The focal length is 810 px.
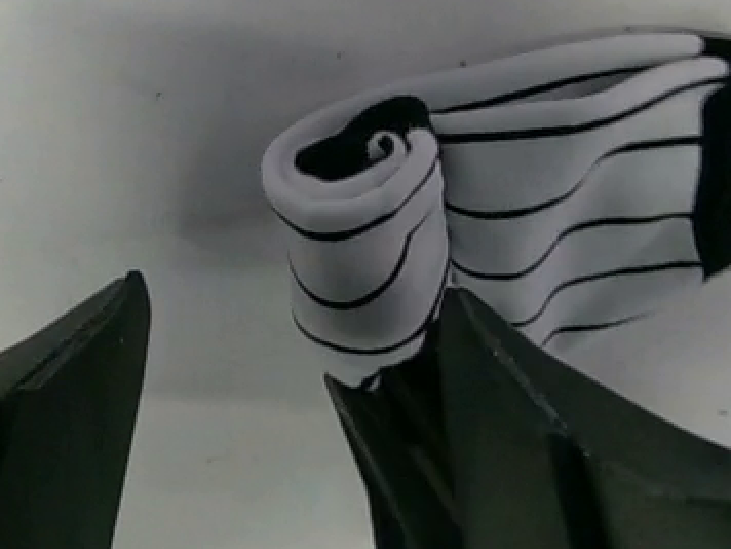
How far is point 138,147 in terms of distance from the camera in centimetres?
15.1

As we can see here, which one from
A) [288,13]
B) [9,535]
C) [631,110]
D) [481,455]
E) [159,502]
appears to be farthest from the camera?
[159,502]

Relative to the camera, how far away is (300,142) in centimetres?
15.1

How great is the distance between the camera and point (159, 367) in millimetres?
191

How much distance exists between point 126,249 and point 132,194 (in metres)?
0.014

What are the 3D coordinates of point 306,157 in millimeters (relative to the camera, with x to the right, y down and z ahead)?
(-11, -22, 148)

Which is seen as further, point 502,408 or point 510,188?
point 510,188

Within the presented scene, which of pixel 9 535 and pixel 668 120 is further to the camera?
pixel 668 120

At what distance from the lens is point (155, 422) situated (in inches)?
7.97

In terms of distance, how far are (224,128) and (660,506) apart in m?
0.118

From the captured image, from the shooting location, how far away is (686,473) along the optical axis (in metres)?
0.069

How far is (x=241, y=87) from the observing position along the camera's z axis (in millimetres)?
148

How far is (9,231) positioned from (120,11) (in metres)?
0.052

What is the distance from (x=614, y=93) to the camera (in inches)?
6.27

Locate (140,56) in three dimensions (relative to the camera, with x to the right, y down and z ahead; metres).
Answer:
(-0.040, -0.039, 0.140)

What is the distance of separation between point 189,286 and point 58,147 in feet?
0.144

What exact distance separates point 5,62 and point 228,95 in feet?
0.131

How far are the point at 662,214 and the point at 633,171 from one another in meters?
0.015

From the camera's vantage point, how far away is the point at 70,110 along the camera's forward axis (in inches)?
5.65

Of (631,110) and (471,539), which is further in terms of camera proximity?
(631,110)

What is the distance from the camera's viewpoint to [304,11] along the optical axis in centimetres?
14.1

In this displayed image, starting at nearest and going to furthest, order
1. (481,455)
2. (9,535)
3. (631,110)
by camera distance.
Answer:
1. (9,535)
2. (481,455)
3. (631,110)

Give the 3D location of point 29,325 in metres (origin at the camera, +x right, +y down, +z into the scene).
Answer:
(-0.073, 0.011, 0.173)
